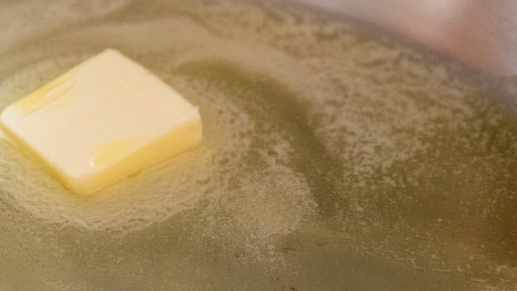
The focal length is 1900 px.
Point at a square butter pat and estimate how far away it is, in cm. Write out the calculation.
Position in the image: (103, 123)
Endpoints: (4, 128), (199, 116)
Size in pixels = sqrt((199 - 4)^2 + (128 - 116)^2) = 195 px
Real size: about 4.1 cm
Distance from the camera = focal length * real size / size in pixels = 1900 * 4.1 / 195 = 39.9 cm
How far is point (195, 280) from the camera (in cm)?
37.9
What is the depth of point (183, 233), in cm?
38.7
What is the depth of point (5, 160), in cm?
40.1
